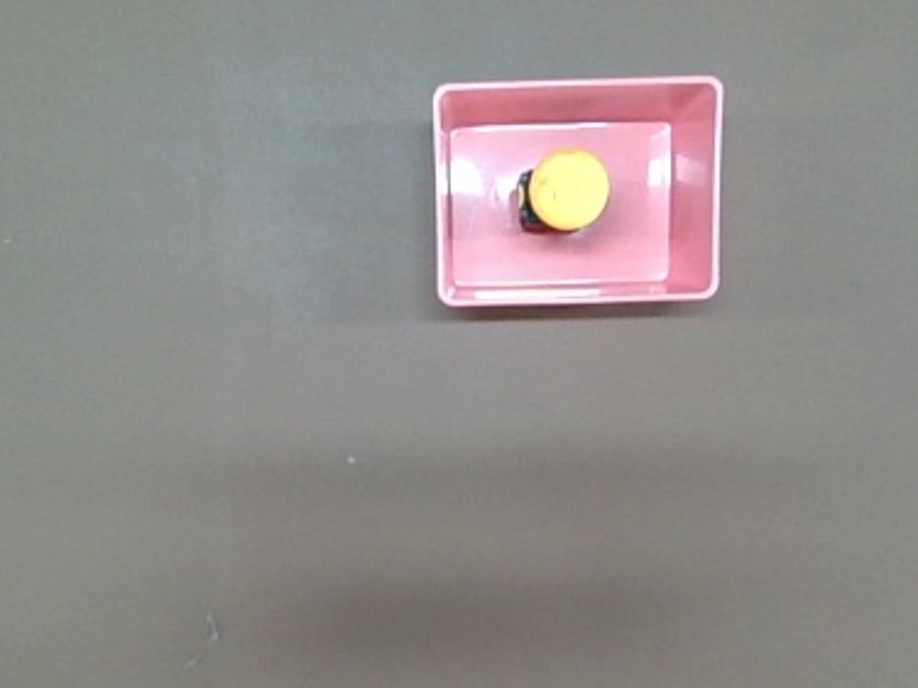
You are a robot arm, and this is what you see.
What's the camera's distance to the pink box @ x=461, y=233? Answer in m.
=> 0.55 m
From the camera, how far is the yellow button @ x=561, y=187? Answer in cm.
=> 46 cm
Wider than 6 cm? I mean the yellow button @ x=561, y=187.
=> no
